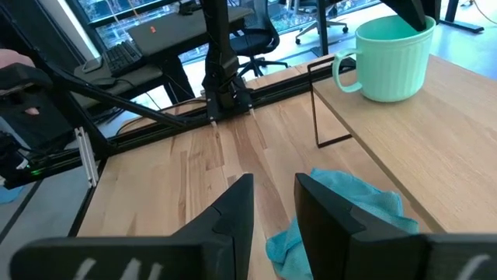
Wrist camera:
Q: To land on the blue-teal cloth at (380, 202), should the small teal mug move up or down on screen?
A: down
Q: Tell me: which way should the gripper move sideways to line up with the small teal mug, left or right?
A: right
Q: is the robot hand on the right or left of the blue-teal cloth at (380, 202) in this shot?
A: left
